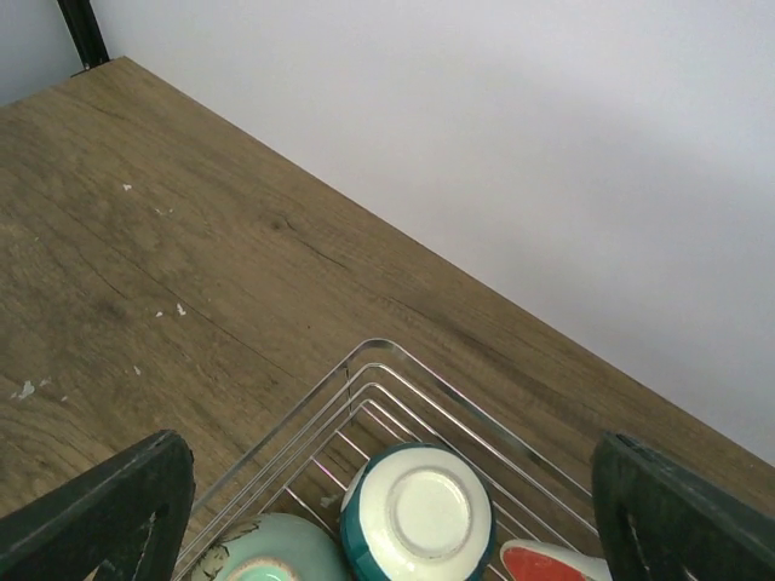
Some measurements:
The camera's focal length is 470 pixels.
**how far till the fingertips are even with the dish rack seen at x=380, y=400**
0.290 m

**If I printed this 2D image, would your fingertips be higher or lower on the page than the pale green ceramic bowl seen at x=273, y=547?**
Higher

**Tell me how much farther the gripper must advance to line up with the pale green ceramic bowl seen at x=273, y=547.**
0.131 m

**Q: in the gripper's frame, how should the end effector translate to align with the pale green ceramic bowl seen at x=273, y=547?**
Left: 0.076 m, then down: 0.208 m

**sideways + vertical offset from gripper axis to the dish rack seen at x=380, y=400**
Left: 0.010 m, then down: 0.212 m

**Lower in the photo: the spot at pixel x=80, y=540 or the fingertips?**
The spot at pixel x=80, y=540

